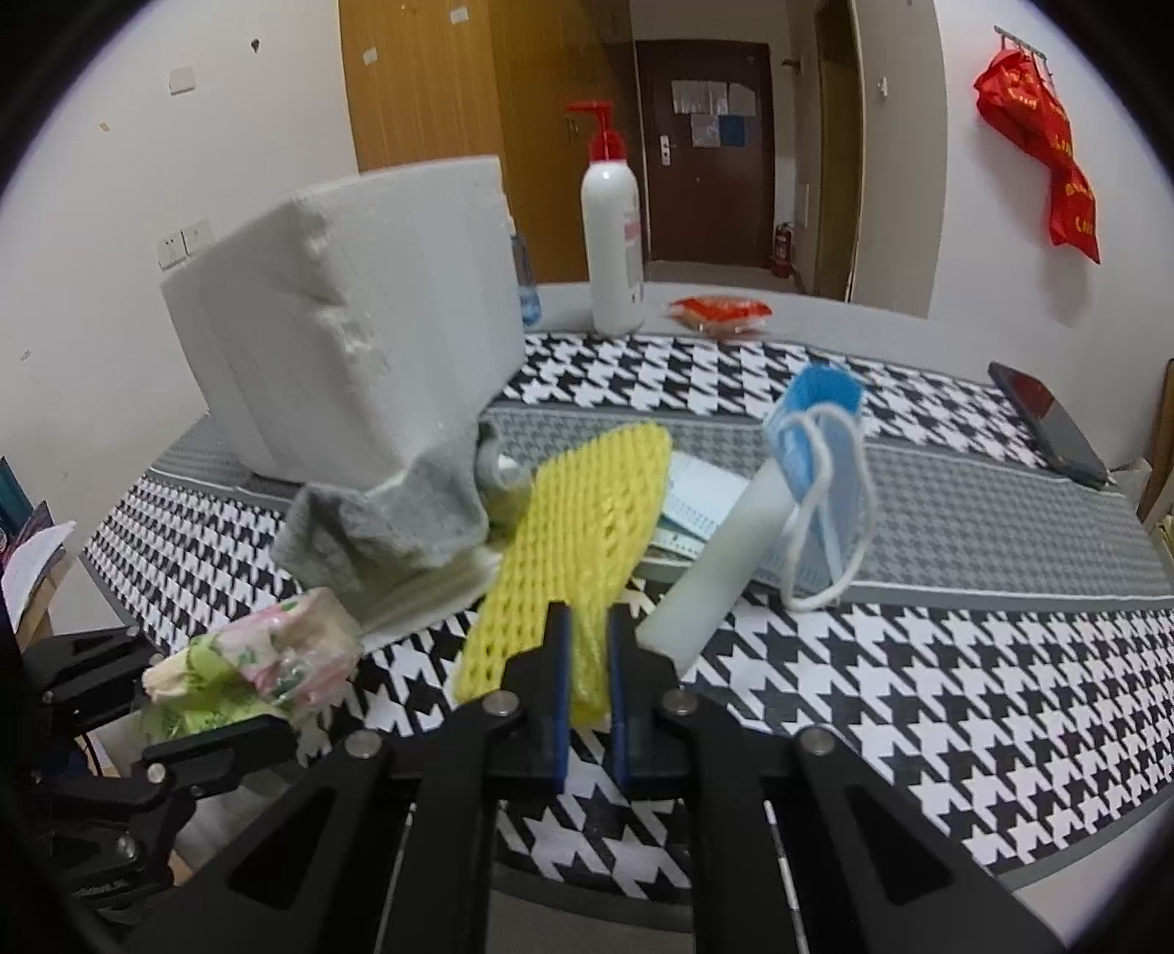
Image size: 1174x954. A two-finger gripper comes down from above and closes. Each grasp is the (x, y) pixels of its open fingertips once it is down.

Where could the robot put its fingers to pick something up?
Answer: [[734, 503], [885, 503]]

